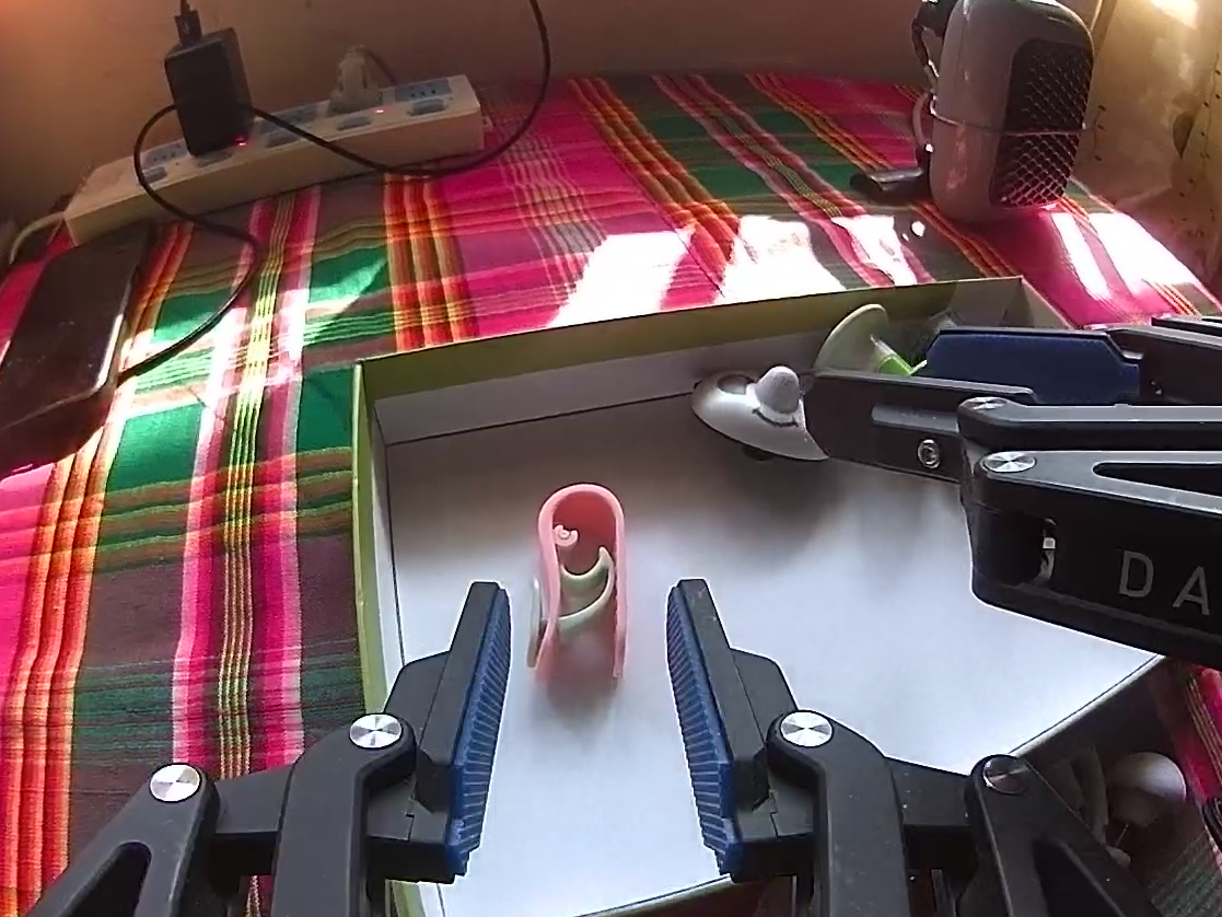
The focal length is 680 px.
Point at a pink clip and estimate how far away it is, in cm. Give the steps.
Location: (582, 587)
Endpoints: (537, 582), (625, 582)
Size in pixels = 625 - 537 = 88 px
Actual size ≈ 2.1 cm
Depth = focal length * actual size / size in pixels = 680 * 2.1 / 88 = 16.2 cm
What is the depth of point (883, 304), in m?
0.209
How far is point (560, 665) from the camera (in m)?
0.156
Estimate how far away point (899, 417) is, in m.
0.116
